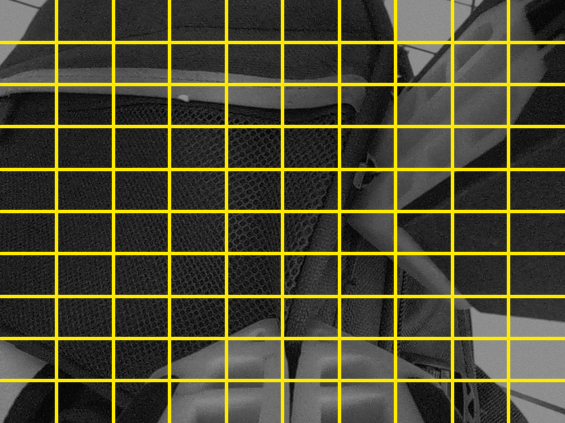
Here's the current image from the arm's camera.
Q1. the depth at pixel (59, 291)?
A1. The depth is 12.8 cm.

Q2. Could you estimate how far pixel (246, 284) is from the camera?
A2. Looks like 10.4 cm.

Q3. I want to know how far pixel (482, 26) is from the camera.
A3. Close to 7.9 cm.

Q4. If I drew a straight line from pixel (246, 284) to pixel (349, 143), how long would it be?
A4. approx 5.0 cm

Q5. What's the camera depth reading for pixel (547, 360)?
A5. Around 23.2 cm.

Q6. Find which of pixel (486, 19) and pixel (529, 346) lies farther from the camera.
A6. Pixel (529, 346) is farther.

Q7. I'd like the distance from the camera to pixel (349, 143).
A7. About 8.7 cm from the camera.

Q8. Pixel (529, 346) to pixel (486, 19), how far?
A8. It comes to 24.1 cm.

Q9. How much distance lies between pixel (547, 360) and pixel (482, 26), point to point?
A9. About 24.7 cm, straight-line.

